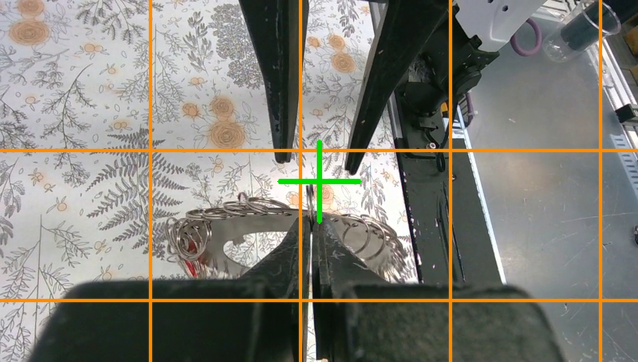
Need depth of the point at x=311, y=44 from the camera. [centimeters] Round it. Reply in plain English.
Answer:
50cm from the camera.
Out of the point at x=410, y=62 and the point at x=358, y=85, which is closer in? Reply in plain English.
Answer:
The point at x=410, y=62, it seems.
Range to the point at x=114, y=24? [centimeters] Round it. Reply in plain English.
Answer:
Somewhere near 42cm.
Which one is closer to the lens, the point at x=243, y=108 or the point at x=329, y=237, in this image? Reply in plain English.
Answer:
Looks like the point at x=329, y=237.
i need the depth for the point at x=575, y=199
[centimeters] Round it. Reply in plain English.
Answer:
53cm from the camera.
